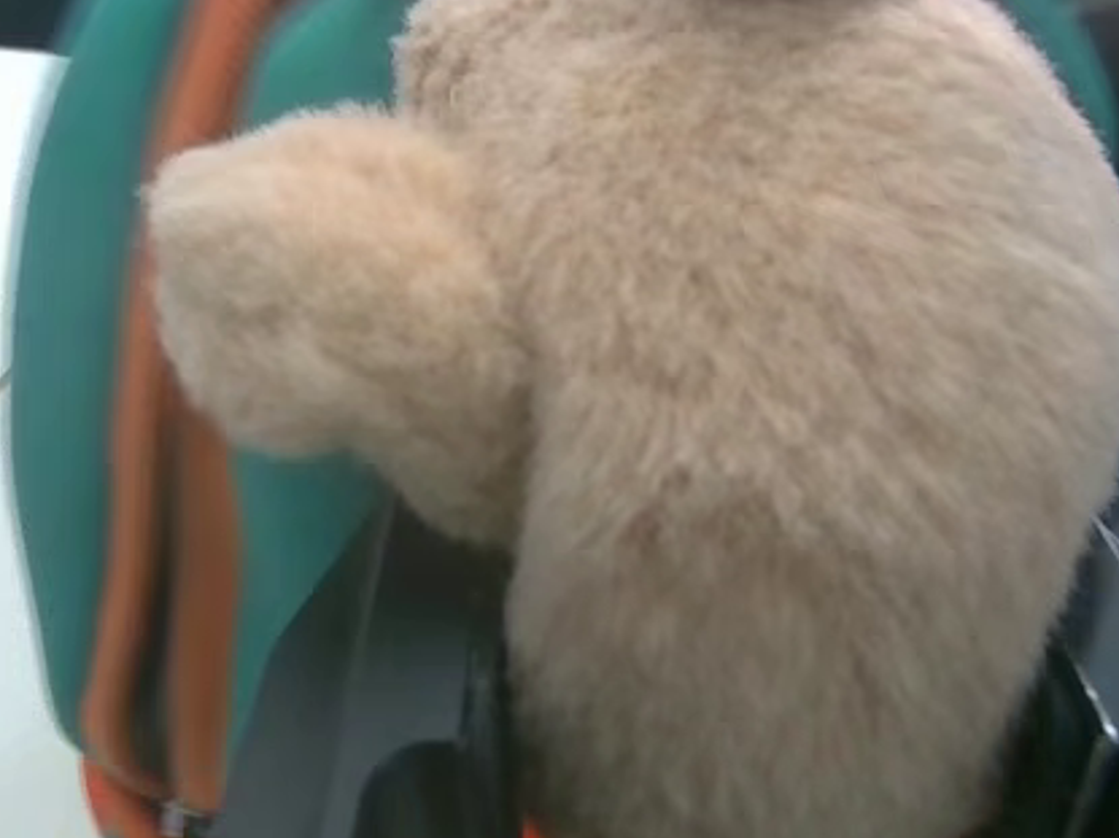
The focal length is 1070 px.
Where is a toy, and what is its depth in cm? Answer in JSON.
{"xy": [759, 470], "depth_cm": 5.8}
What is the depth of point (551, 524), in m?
0.062
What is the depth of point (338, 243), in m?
0.065
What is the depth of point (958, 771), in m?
0.062
